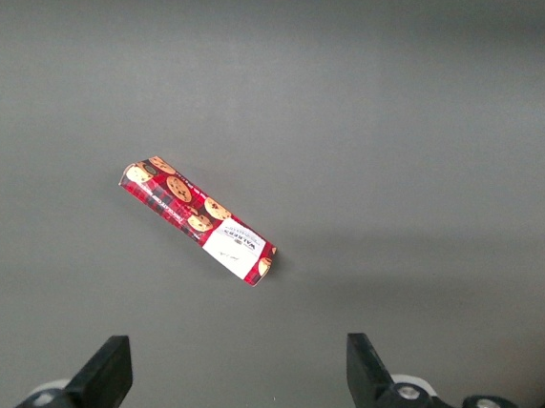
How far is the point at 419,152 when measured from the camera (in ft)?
1.83

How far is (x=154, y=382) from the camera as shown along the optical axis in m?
0.62

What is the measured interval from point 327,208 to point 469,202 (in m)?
0.22

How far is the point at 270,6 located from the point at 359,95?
0.17m

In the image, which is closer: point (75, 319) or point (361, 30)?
point (361, 30)

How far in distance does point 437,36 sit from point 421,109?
0.10 m

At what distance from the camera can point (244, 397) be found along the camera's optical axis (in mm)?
628

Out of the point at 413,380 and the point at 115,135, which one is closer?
the point at 115,135

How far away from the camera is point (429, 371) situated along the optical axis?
0.65 m

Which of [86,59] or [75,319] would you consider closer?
[86,59]

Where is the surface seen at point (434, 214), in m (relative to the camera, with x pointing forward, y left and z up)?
(0.575, -0.250, -0.016)

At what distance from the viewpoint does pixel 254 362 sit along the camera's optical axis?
0.62 m

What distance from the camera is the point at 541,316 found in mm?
610

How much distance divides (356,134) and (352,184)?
0.07 metres

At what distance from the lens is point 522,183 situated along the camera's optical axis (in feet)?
1.88

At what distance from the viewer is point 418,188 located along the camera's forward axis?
567 mm

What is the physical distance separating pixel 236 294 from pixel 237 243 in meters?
0.12

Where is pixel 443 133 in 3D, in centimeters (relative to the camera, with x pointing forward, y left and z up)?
(55.3, -25.1, 10.3)

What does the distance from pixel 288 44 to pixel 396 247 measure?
1.129ft

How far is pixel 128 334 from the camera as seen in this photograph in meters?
0.62

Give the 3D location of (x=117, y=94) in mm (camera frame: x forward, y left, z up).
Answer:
(532, 223, 157)
